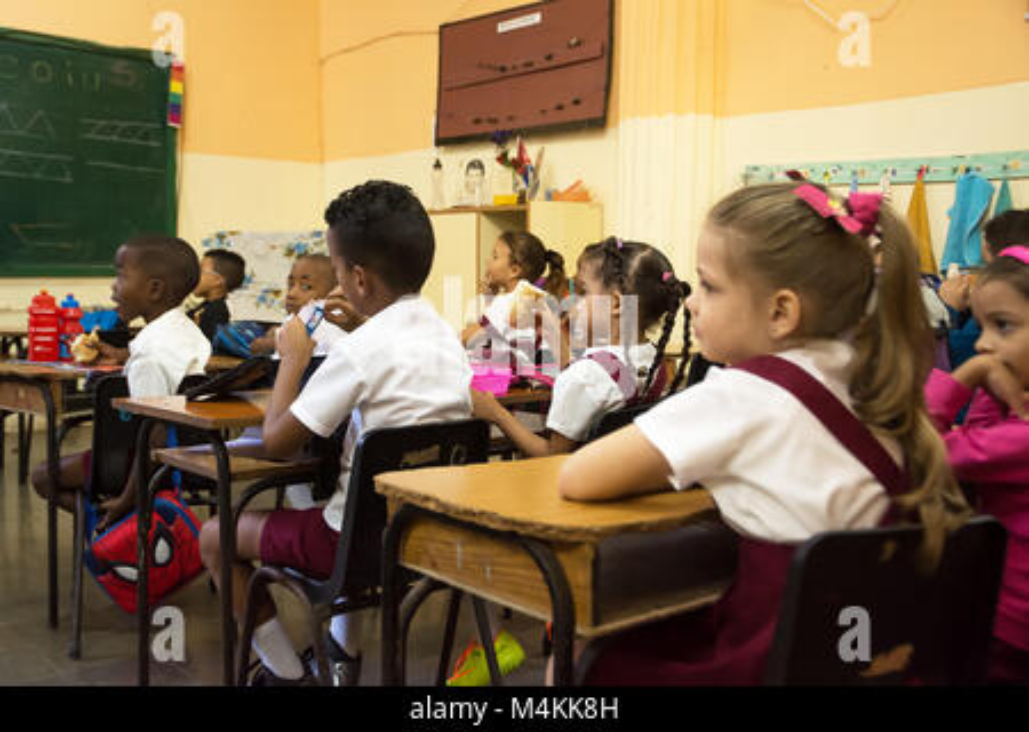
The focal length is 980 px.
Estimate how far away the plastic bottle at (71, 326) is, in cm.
324.8
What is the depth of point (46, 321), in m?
3.152
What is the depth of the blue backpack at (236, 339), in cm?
386.8
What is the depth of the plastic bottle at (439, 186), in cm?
616.8
